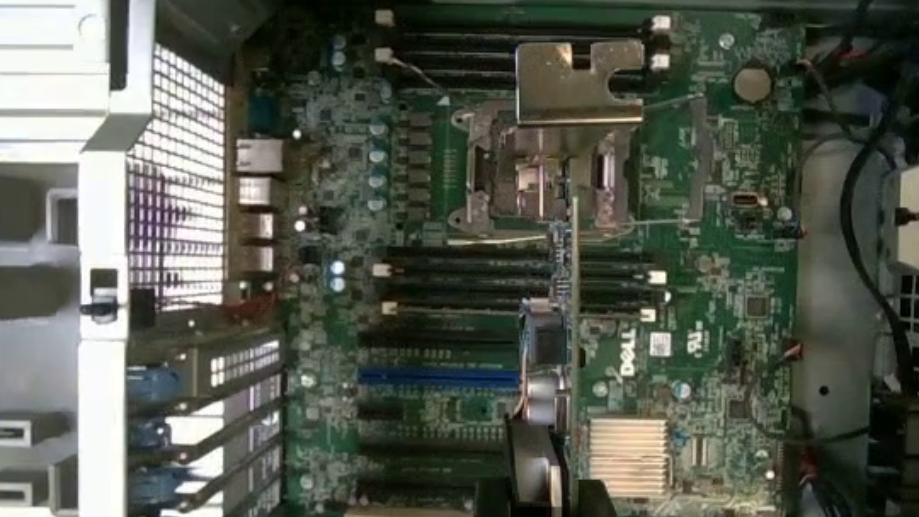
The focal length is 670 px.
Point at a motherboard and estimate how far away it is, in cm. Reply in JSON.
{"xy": [429, 225], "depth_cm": 37.1}
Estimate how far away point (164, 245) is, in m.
0.276
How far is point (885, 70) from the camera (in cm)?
36.3
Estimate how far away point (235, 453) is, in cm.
31.4
